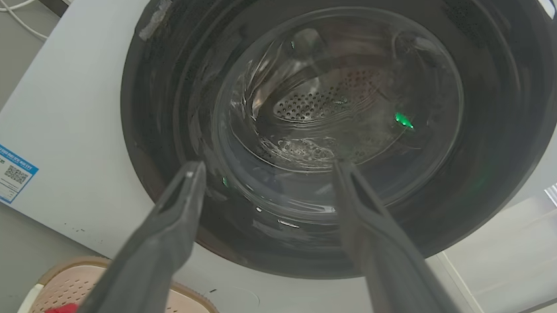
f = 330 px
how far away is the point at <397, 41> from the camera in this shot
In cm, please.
about 36.3 cm
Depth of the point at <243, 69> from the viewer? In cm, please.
about 37.8 cm
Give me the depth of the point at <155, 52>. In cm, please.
about 32.0 cm
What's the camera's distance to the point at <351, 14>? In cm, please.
about 33.5 cm
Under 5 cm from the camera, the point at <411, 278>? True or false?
false
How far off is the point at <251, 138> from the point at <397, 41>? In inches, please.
about 8.9 in
